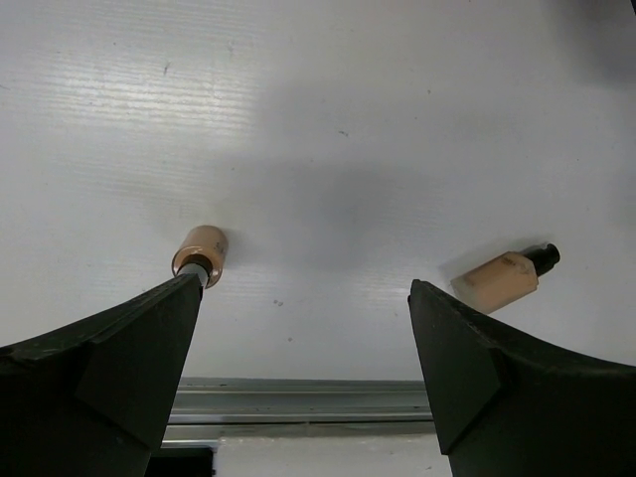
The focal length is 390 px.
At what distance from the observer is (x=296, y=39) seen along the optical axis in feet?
0.959

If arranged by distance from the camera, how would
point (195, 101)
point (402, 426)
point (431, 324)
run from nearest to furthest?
1. point (431, 324)
2. point (195, 101)
3. point (402, 426)

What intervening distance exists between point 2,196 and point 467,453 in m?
0.360

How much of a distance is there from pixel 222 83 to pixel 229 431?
333mm

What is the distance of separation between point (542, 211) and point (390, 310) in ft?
0.557

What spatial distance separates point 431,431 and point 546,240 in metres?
0.237

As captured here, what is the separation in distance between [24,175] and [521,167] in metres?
0.411

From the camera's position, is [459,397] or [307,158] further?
[307,158]

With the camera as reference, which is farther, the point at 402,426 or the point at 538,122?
the point at 402,426

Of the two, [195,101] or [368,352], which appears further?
[368,352]

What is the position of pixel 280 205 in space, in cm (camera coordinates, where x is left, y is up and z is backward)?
(3.1, 3.1, -33.0)

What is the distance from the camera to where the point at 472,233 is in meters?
0.360

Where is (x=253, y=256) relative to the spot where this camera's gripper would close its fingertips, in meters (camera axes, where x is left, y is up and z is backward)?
(0.050, 0.004, -0.192)

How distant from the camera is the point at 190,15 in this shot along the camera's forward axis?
10.98 inches

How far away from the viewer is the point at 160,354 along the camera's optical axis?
0.114 meters

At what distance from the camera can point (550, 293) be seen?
1.286 ft

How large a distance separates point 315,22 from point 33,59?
20.4cm

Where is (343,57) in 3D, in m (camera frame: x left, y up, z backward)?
(-0.020, 0.143, -0.300)

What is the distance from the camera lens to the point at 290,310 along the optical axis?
362 mm

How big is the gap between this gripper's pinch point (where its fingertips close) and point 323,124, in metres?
0.199

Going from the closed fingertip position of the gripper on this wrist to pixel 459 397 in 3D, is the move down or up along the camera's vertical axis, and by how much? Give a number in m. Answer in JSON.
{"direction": "down", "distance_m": 0.022}

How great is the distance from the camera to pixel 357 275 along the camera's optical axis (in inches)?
14.14

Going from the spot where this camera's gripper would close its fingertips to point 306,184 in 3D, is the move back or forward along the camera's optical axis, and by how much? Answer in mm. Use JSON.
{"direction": "forward", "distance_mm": 178}

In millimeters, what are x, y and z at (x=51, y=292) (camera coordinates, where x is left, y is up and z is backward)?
(227, -43, -328)

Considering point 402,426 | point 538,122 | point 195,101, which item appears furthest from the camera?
point 402,426

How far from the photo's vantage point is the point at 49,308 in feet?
1.091

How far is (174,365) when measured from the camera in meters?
0.126
